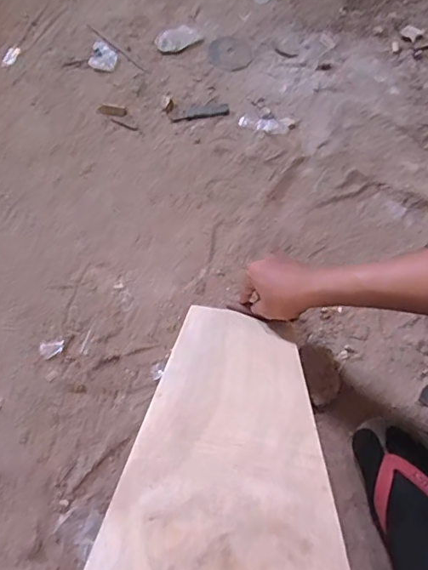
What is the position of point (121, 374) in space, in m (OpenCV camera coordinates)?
(-0.124, 0.120, 0.659)

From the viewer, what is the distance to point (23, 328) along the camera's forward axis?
67.8 cm

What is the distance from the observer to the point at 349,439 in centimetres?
62.1

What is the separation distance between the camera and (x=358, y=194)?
2.639ft

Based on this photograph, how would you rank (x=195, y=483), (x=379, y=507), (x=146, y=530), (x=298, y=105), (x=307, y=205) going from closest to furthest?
(x=146, y=530), (x=195, y=483), (x=379, y=507), (x=307, y=205), (x=298, y=105)

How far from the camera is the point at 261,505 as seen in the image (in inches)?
11.79

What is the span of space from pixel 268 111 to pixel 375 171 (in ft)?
0.69

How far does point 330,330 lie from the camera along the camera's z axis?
27.49 inches

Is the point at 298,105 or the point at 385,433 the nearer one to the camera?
the point at 385,433

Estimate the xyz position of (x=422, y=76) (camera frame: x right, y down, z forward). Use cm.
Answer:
(38.4, -38.5, 90.4)

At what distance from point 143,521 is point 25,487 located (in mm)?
394

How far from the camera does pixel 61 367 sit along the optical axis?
657mm

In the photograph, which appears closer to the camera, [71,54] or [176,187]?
[176,187]

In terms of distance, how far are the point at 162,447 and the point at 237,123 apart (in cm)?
64.3

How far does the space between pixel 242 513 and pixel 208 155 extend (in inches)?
24.92

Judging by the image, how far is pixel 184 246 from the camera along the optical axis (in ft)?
2.44

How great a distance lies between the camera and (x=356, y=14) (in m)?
0.98

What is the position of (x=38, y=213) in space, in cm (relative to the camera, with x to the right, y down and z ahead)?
(-26.9, -11.0, 75.5)

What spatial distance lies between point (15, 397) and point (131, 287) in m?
0.21

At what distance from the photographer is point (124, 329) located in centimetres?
68.3

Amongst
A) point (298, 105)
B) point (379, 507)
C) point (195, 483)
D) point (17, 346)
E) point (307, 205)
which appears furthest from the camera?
point (298, 105)

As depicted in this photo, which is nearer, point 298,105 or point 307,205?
point 307,205

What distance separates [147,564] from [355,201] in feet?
2.20
